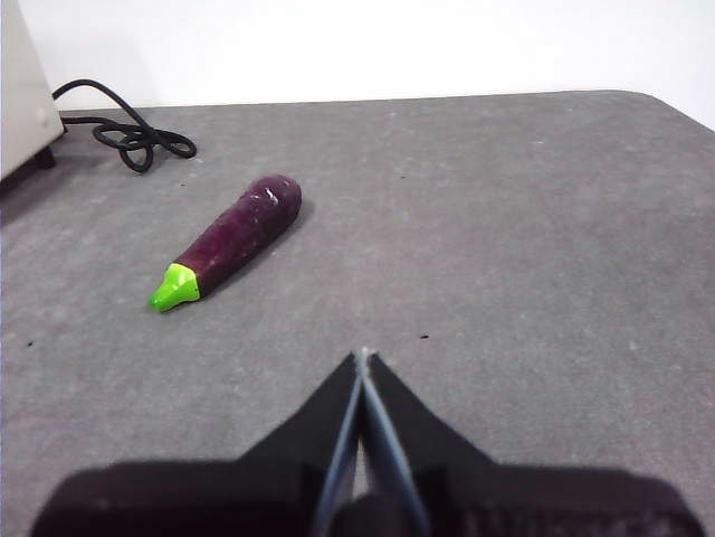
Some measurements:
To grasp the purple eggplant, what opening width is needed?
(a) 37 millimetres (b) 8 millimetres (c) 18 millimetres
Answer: a
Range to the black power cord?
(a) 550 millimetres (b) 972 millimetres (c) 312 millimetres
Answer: a
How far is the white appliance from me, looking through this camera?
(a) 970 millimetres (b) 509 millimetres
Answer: b
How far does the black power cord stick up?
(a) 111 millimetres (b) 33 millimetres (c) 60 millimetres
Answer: b
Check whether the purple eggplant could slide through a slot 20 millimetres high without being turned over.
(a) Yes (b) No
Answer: b
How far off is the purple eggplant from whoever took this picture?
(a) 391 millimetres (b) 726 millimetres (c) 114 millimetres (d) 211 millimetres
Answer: a
